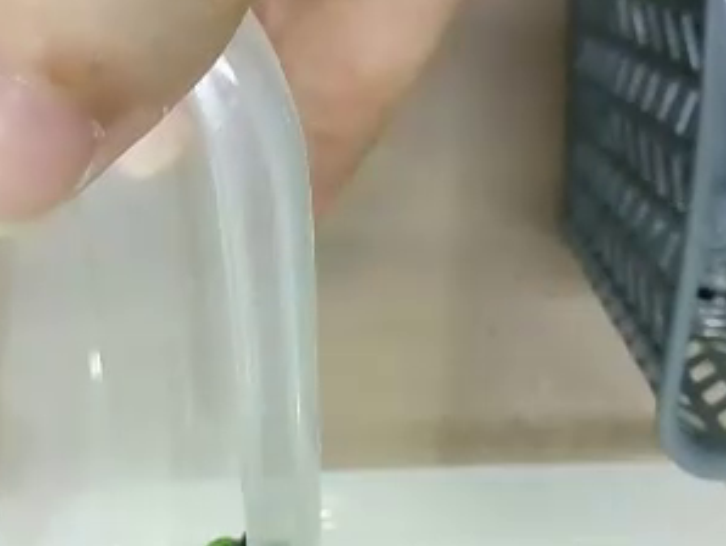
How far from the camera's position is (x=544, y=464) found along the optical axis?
0.361 metres

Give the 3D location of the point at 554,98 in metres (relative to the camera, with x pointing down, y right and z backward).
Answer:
(-0.062, 0.068, -0.304)

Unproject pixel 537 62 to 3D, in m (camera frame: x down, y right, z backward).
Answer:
(-0.073, 0.061, -0.299)

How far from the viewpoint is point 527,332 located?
33.7 cm

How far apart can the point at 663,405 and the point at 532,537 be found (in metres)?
0.109

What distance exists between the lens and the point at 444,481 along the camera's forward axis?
35.0cm

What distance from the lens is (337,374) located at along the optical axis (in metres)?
0.335

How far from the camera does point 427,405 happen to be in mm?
345

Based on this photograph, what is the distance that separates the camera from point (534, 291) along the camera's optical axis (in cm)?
33.1

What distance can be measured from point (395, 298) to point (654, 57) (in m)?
0.142

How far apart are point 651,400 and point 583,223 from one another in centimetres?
10.2

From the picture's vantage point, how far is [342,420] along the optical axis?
34.3 cm

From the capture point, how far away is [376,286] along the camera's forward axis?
12.74 inches

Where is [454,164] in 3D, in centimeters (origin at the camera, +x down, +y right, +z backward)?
(-3.8, 3.2, -30.9)

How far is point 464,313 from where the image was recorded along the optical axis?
1.085ft
